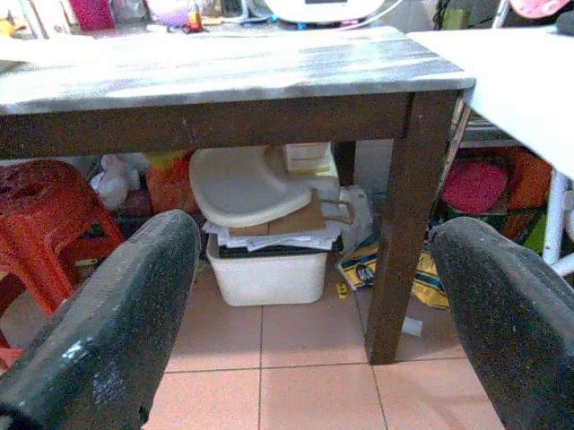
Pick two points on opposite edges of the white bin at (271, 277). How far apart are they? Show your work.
Real size ~ 30.3 cm
Edge pixels: (213, 268), (323, 286)
Size in pixels = sqrt((323 - 213)**2 + (286 - 268)**2) = 111 px
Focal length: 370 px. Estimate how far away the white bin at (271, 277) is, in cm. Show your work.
Distance = focal length * real size / size in pixels = 370 * 30.3 / 111 = 101.0 cm
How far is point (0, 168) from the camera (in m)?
0.825
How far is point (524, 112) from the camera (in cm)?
36.9
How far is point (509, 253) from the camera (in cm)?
7.6
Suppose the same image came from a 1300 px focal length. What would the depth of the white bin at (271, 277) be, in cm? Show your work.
Distance = focal length * real size / size in pixels = 1300 * 30.3 / 111 = 354.9 cm
